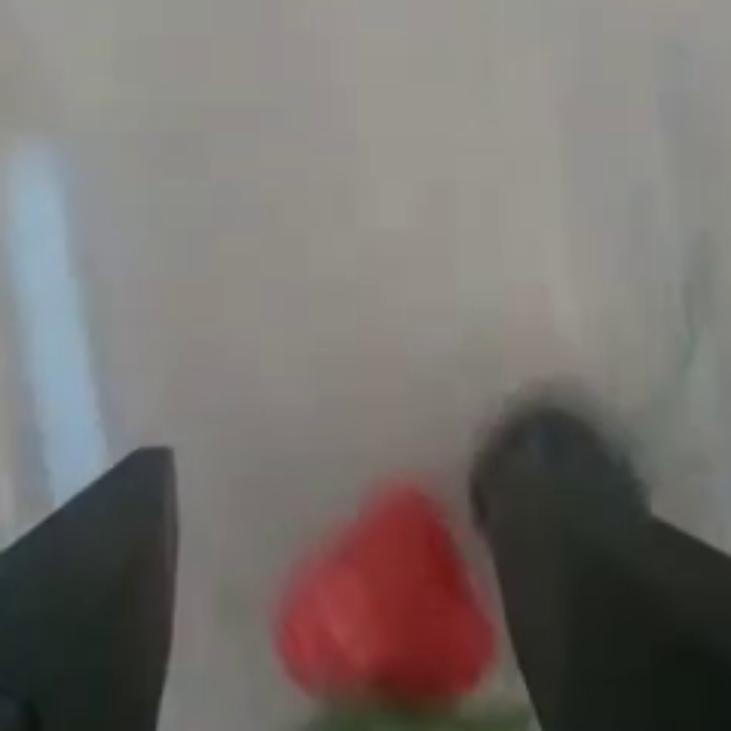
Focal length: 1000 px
Query: Before the grasp: does the red strawberry fit within a 0.04 m grip aperture? (yes/no)
Result: yes
Query: How far does the camera sit from the red strawberry (m)? Answer in a sentence.
Result: The camera is 0.140 m from the red strawberry.
